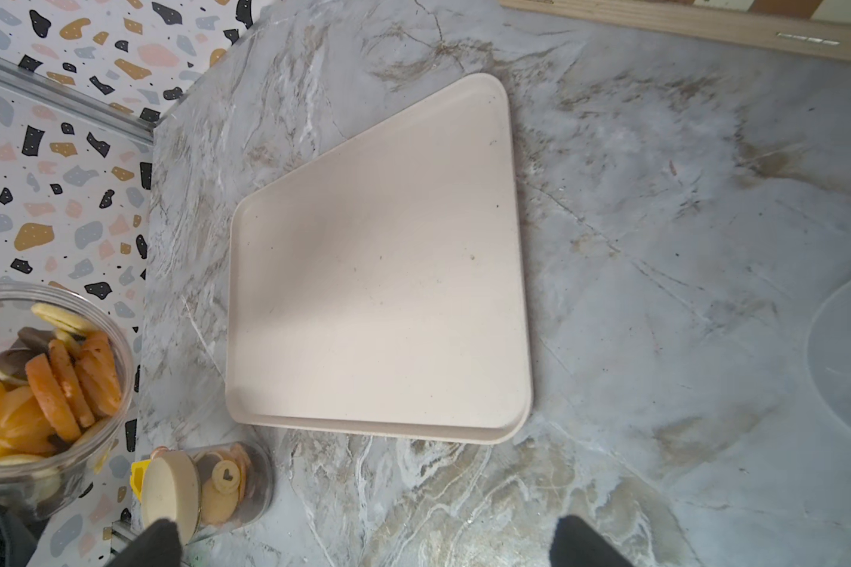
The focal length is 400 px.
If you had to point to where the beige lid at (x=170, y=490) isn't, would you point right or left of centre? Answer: Right.
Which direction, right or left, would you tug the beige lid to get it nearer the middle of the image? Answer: Right.
